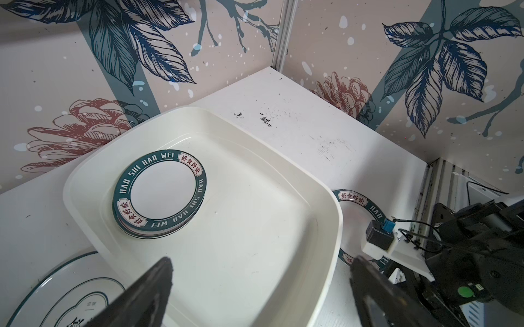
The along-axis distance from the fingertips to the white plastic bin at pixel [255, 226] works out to 9 inches.
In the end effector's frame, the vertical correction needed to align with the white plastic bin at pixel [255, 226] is 9 inches down.
